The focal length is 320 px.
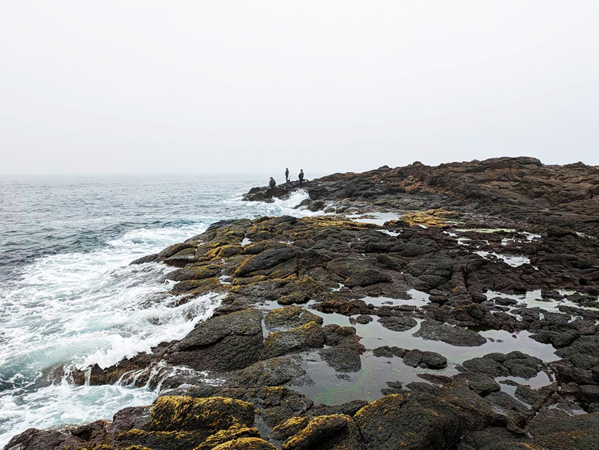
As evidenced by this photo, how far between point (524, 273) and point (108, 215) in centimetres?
5100

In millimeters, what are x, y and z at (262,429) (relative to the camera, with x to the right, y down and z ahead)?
(-800, 4345, 6832)

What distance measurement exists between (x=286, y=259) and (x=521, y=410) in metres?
12.7

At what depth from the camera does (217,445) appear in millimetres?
5857

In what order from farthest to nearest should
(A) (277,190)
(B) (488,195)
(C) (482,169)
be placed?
1. (A) (277,190)
2. (C) (482,169)
3. (B) (488,195)

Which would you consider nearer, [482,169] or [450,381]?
[450,381]

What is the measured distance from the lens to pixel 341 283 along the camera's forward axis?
640 inches

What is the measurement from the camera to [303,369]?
30.5ft

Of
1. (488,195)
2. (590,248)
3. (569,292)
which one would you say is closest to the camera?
(569,292)

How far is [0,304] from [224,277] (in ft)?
36.0

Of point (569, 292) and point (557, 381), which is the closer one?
point (557, 381)

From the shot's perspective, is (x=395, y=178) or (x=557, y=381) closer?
(x=557, y=381)

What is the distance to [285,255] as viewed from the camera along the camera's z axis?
18.8 meters

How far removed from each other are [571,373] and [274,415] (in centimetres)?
787

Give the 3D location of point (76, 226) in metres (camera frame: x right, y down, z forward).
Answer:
(-26.40, 0.18, 36.93)

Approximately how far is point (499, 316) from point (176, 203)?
63726 mm

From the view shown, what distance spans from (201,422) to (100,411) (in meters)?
3.61

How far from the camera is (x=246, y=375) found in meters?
9.03

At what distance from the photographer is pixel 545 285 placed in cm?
1577

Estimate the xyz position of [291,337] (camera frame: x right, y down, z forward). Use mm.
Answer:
(-307, 3788, 10926)

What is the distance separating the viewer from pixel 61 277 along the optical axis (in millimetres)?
19291

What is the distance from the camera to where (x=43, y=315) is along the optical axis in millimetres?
13974

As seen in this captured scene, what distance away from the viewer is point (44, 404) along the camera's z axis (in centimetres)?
846
